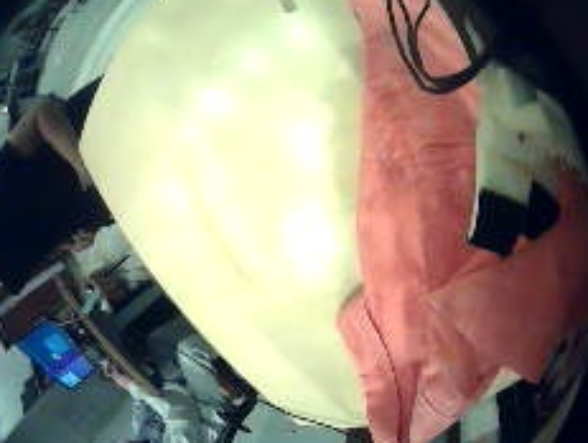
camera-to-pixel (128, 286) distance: 59.7 inches
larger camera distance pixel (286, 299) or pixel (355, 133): pixel (286, 299)
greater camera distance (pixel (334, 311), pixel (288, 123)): pixel (334, 311)
